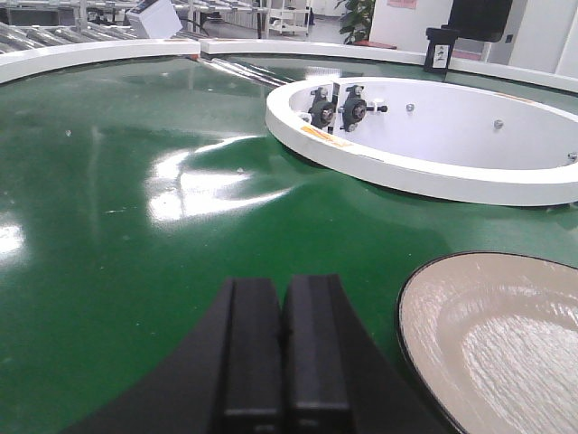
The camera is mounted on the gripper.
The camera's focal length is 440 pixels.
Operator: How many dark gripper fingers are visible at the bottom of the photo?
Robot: Two fingers
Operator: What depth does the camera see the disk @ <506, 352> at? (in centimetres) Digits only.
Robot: 29.7
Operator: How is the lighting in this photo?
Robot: The scene is brightly lit, with white glare reflecting off the green surface.
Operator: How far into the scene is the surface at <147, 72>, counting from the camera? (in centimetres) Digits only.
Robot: 100.8
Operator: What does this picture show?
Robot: A glossy dark green surface with a pale round disk at the lower right, a curved white-rimmed structure behind it, and dark gripper fingers at the bottom edge.
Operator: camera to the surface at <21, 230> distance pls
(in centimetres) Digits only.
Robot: 40.1
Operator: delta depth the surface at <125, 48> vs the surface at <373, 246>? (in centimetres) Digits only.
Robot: 65.5
